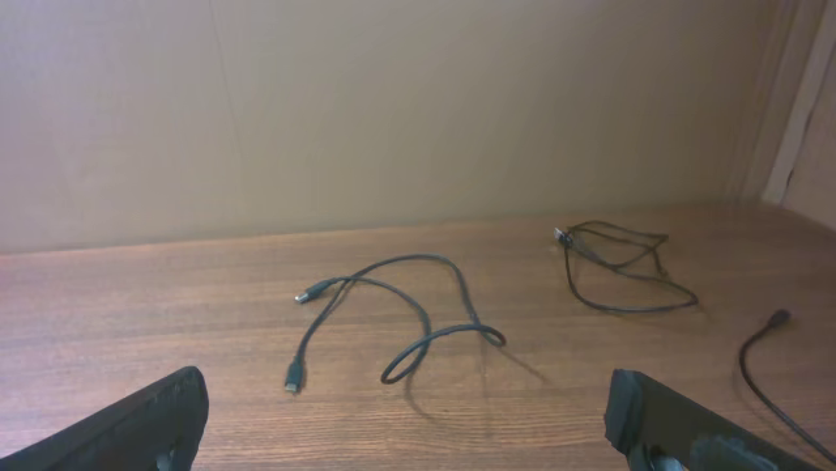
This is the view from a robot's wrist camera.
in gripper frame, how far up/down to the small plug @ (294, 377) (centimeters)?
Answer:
down by 18.9cm
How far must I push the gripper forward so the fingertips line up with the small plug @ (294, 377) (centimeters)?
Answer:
~20.5cm
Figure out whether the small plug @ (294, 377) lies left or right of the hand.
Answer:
left
